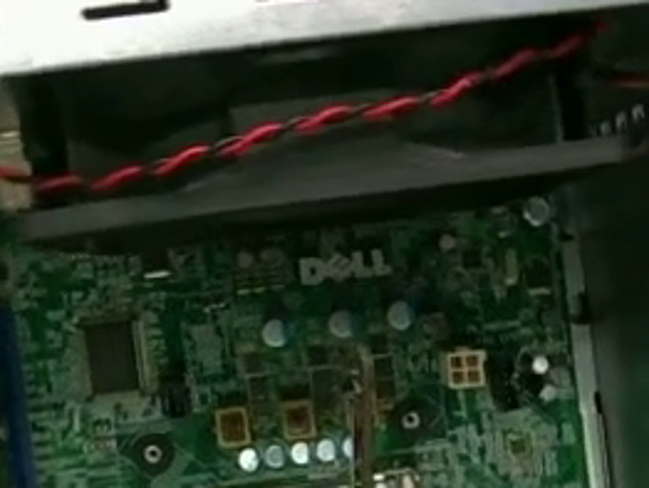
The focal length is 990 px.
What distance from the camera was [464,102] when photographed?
14.3 cm

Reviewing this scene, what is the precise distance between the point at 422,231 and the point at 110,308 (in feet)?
0.30

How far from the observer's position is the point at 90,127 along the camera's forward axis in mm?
143

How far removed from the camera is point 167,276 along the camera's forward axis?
0.922ft

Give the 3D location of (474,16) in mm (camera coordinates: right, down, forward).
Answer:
(19, -29, 130)

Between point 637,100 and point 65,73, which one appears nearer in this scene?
point 65,73

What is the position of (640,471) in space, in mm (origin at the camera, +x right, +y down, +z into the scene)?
(87, 63, 268)

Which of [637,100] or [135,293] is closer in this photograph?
[637,100]

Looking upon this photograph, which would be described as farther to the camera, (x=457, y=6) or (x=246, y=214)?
(x=246, y=214)

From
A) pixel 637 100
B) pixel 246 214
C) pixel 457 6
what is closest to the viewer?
pixel 457 6

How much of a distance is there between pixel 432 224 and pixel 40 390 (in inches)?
4.82

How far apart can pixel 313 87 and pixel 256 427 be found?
158 mm

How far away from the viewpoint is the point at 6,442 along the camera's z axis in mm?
258

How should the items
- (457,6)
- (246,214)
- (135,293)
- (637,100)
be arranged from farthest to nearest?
(135,293) > (637,100) > (246,214) > (457,6)

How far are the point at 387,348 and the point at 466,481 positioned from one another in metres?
0.05

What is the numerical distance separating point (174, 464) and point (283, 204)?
160 millimetres

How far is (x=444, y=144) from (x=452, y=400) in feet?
0.51

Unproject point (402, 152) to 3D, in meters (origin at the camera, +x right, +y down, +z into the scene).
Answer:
(0.011, -0.013, 0.142)

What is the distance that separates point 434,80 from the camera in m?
0.14

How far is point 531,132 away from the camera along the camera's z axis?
0.15 m

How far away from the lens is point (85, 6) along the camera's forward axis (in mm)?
126

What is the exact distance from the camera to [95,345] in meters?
0.28

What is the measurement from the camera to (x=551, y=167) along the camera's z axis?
0.14 metres
